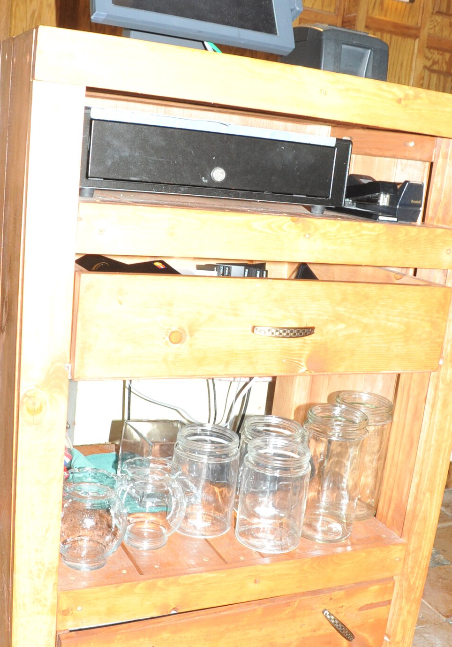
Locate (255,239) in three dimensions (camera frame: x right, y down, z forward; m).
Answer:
(0.04, -0.10, 0.88)

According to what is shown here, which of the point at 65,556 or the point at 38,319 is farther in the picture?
the point at 65,556

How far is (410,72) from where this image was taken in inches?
140

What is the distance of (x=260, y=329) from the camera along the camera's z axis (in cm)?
91

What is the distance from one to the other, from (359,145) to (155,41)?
19.1 inches

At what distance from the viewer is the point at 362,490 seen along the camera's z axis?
134cm

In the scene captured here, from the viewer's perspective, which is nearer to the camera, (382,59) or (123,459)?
(382,59)

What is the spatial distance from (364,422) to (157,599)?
0.47 meters

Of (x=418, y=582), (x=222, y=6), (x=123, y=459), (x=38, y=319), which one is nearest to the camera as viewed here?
(x=38, y=319)

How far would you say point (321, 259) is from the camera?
94cm

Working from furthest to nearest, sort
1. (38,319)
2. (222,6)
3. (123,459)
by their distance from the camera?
(123,459) > (222,6) > (38,319)

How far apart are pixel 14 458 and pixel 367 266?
0.62 m

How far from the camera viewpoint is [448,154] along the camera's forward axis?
1.04 m

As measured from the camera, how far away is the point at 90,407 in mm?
1678

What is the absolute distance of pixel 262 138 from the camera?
94 centimetres

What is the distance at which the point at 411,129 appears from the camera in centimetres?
96

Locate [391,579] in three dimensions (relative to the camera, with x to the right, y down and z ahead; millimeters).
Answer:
(267, 411, 1151)

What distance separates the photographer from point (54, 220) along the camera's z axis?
0.79m

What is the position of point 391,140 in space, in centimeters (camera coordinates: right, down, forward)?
(28, -31, 119)

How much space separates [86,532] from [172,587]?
0.18 metres

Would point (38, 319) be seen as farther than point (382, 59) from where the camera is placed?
No

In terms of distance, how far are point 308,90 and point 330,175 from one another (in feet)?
0.52

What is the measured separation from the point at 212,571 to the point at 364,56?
832mm
